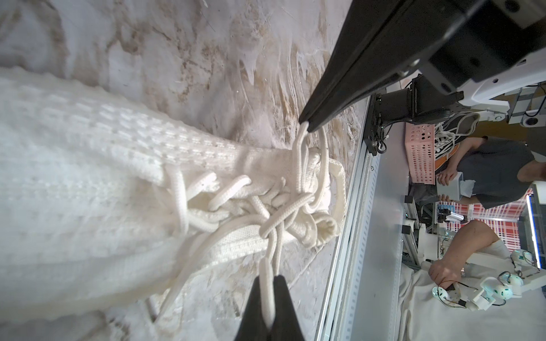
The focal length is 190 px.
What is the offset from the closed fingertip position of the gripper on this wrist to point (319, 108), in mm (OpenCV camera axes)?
(30, -89, 20)

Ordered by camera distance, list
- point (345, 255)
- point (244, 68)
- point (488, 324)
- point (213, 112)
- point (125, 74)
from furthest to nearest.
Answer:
point (488, 324) > point (345, 255) > point (244, 68) > point (213, 112) > point (125, 74)

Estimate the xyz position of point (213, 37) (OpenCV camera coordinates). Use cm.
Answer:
(-4.2, -9.8, 14.3)

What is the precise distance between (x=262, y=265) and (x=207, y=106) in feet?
0.356

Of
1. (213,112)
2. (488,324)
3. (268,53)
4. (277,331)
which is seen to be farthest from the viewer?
(488,324)

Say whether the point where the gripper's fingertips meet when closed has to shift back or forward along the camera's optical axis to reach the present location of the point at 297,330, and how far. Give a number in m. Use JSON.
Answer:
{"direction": "back", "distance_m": 0.033}

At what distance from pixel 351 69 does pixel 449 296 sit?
1026mm

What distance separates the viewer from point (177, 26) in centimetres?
12.4

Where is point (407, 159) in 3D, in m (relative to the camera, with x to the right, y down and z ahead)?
(0.552, -0.066, 0.764)

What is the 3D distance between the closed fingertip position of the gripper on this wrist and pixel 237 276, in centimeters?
7.4

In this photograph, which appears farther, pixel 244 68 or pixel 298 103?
pixel 298 103

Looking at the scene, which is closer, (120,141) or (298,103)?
(120,141)

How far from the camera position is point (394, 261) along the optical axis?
0.603m

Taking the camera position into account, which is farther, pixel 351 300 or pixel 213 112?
pixel 351 300

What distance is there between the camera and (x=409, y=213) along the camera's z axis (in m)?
0.784

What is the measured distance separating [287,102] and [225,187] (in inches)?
5.84

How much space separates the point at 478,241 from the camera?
0.733 m

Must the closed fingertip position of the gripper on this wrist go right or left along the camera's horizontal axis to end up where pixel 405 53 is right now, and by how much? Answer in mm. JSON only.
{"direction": "right", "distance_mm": 59}

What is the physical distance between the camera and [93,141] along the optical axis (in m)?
0.064

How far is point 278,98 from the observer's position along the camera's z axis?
0.197 meters

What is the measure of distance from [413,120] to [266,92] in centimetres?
36.1

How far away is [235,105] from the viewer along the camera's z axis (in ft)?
0.517

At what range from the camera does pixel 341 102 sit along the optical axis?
4.22 inches

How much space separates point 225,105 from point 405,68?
0.379 feet

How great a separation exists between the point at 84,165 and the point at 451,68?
0.180 metres

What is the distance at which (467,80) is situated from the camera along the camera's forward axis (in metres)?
0.108

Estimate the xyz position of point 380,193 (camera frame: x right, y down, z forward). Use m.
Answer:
(0.281, 0.039, 0.485)
